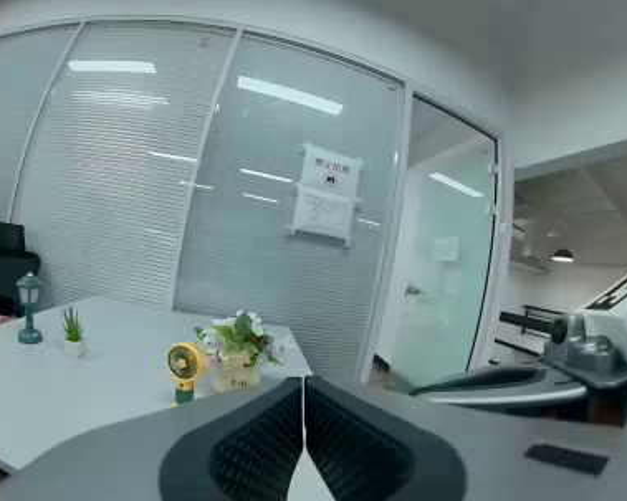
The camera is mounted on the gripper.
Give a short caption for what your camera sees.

Office table beside glass partitions

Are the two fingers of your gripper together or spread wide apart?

Together

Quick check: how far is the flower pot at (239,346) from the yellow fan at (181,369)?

5.1 inches

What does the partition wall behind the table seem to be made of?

Glass panels in a metal frame

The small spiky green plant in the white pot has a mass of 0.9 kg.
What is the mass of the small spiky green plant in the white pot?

0.9 kg

